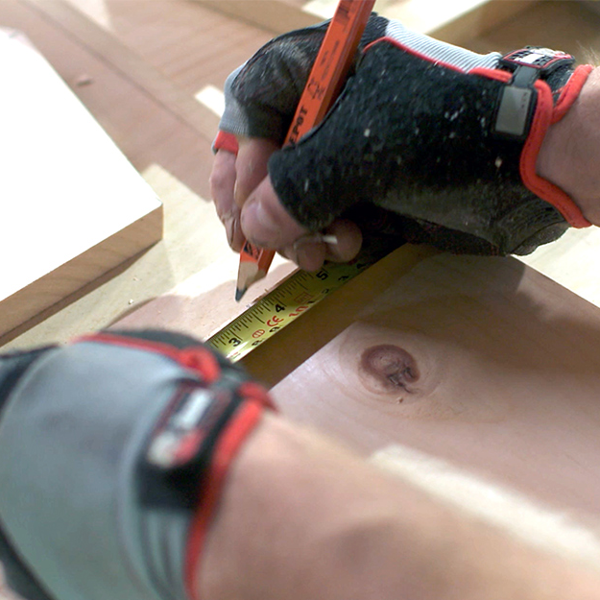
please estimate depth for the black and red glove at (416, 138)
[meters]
0.333
